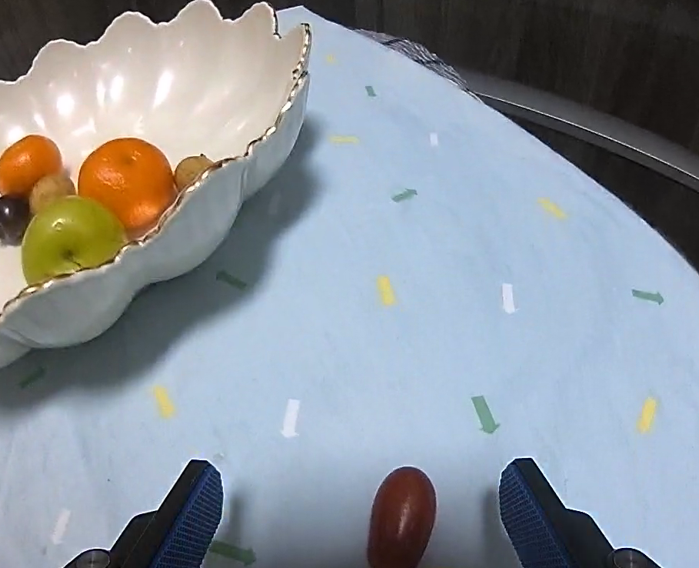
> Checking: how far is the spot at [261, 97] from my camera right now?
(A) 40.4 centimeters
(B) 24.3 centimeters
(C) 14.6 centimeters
B
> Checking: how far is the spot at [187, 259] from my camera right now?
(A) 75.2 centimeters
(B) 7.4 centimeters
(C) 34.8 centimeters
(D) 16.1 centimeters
D
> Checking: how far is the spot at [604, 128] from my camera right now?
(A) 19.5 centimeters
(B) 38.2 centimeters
B
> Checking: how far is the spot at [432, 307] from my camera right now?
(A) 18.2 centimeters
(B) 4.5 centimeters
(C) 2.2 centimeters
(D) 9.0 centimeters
A
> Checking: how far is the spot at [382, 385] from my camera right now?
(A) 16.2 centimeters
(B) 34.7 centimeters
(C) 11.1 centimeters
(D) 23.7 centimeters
A
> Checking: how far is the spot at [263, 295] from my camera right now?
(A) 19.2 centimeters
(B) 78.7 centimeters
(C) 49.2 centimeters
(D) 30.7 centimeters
A
